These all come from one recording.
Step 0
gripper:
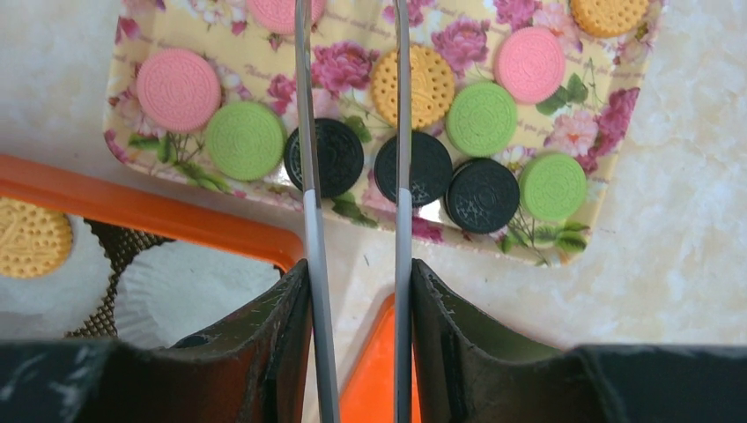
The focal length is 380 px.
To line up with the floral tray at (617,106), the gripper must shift right.
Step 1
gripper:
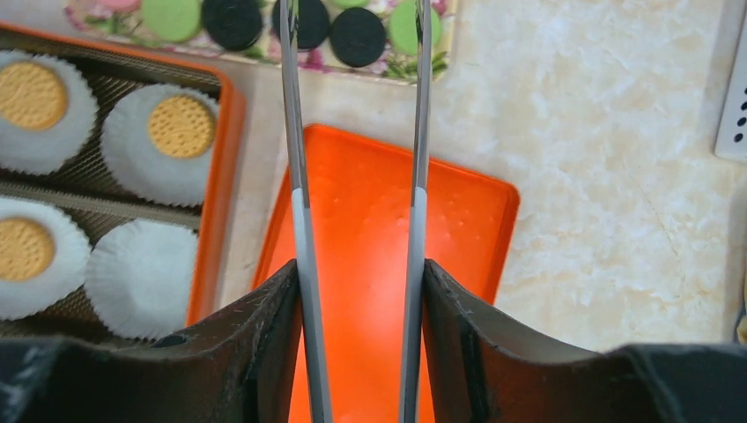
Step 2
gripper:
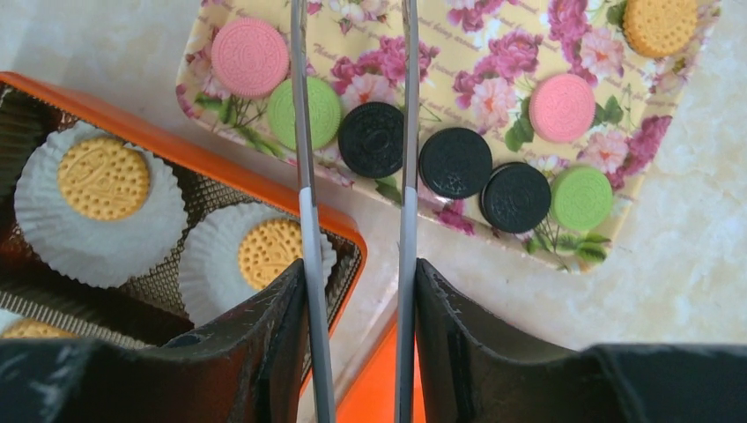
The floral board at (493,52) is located 6.9 inches from the end effector's fingertips.
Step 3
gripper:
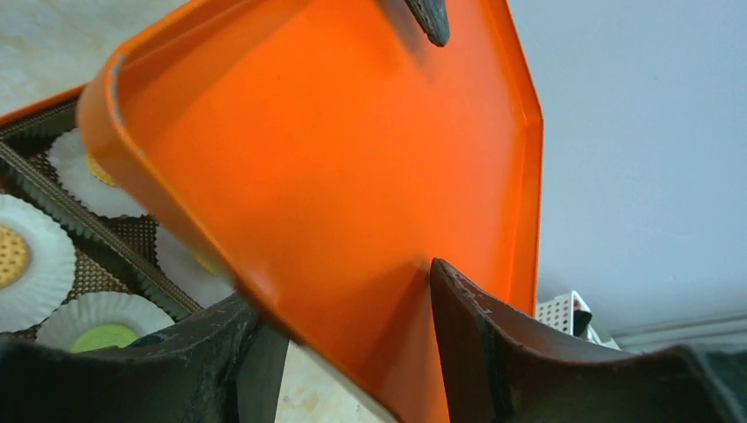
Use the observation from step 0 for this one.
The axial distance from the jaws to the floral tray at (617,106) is 5.0 inches.
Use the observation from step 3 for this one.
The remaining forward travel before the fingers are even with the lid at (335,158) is 0.5 inches.
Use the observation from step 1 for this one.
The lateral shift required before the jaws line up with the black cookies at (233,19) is 4.1 inches left.
